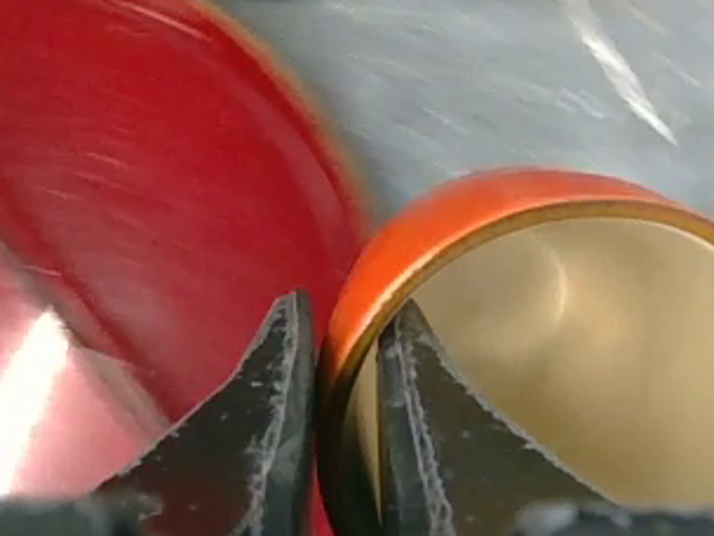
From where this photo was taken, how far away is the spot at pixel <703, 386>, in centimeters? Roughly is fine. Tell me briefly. 15 cm from the camera.
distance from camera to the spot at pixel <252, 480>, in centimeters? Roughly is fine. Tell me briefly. 8 cm.
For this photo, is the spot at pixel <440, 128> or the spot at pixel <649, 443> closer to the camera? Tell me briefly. The spot at pixel <649, 443>, I think.
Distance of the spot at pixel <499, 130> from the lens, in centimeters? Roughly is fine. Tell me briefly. Roughly 35 cm.
